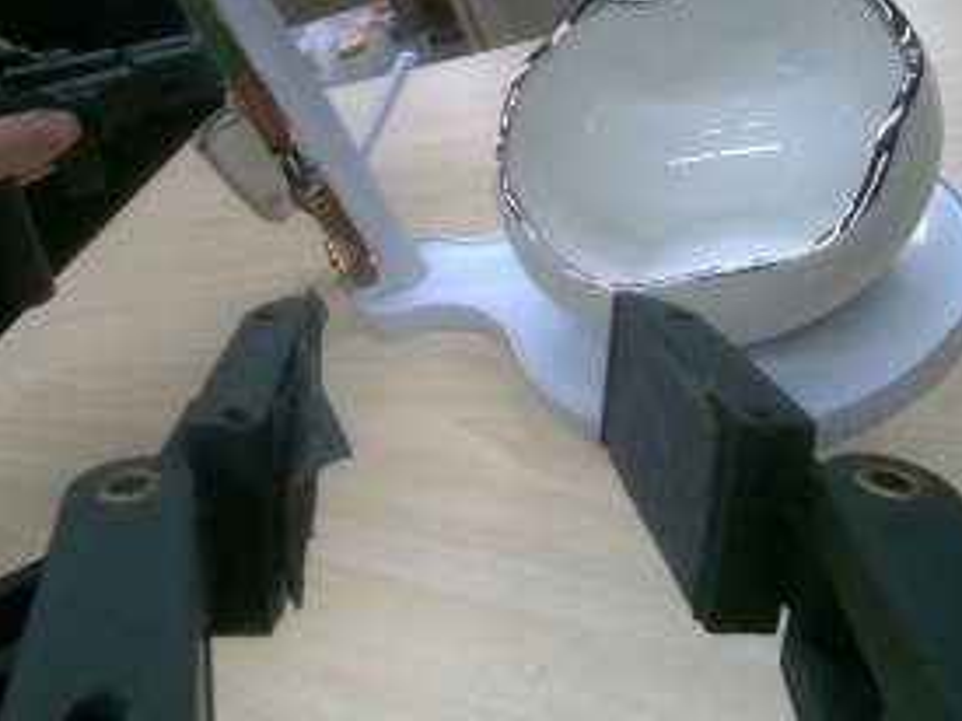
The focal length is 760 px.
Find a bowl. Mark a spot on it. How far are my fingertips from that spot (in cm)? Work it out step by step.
Where the fingertips would meet: at (457, 345), depth ≈ 11.2 cm
Bowl: at (722, 134), depth ≈ 27.9 cm
Ahead = object depth − fingertip depth = 27.9 − 11.2 = 16.7 cm
Right of the fingertips ≈ 11.1 cm
Down from the fingertips ≈ -6.7 cm
Straight-line distance = √(ahead² + right² + down²) = √(16.7² + 11.1² + (-6.7)²) = 21.1 cm
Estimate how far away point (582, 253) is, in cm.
27.9
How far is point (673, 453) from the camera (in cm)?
8.2
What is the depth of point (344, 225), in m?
0.35
